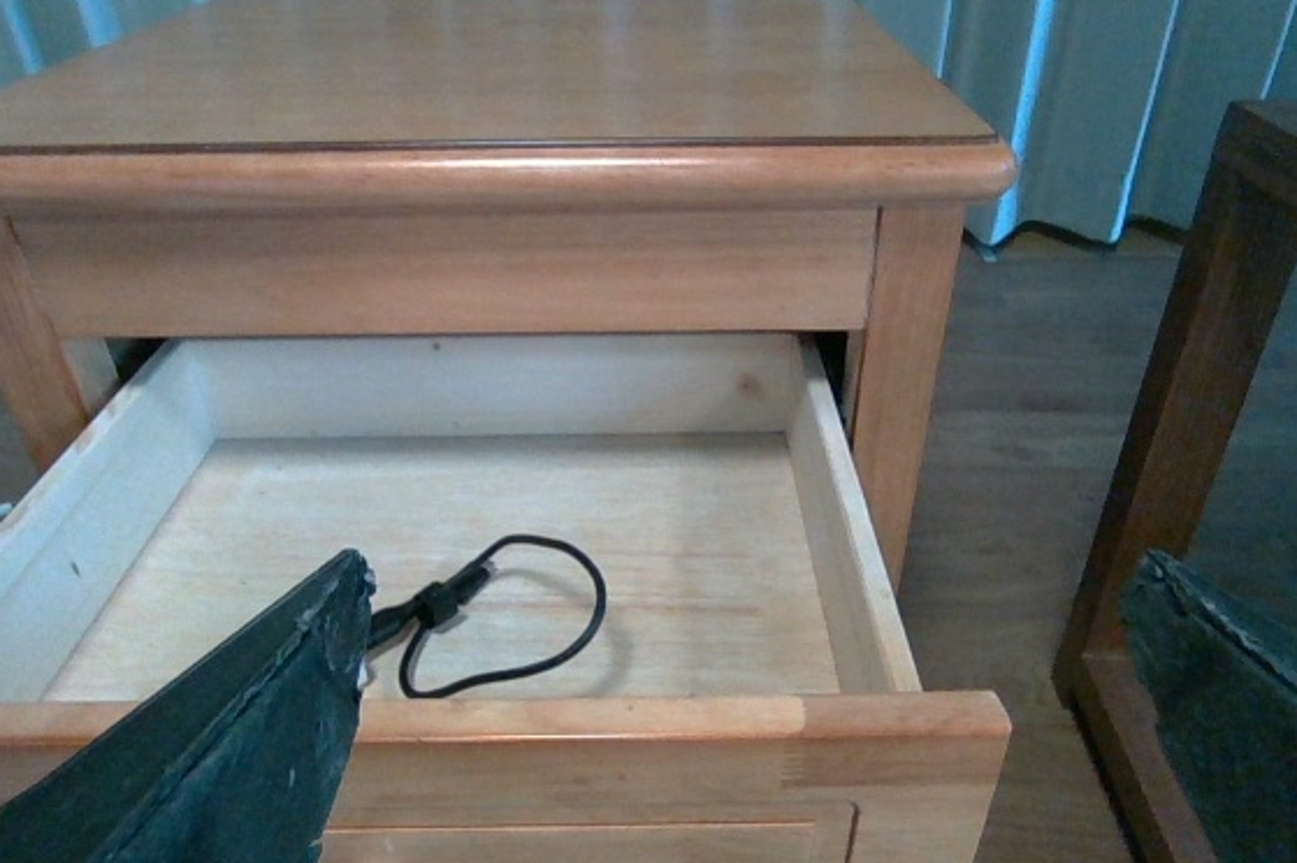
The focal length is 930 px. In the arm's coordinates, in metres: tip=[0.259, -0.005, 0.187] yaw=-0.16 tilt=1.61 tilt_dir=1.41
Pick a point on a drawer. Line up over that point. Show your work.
Drawer: at (609, 727)
Spot straight below the gripper: below the picture
Error right in the picture ≈ -0.025 m
Error up in the picture ≈ 0.096 m
Picture right, in the arm's axes = (cos(yaw), sin(yaw)) = (cos(-0.16), sin(-0.16)) = (0.987, -0.159)
Picture up, in the arm's axes = (-sin(yaw), cos(yaw)) = (0.159, 0.987)
Move = error right × picture right + error up × picture up = -0.025 × (0.987, -0.159) + 0.096 × (0.159, 0.987) = (-0.009, 0.099) m
Goal = tip + move = (0.259, -0.005) + (-0.009, 0.099) = (0.250, 0.094) m
Length of the move = √((-0.009)² + 0.099²) = 0.099 m
Lined up already (within 0.02 m)? 0.099 ≥ 0.02, so no
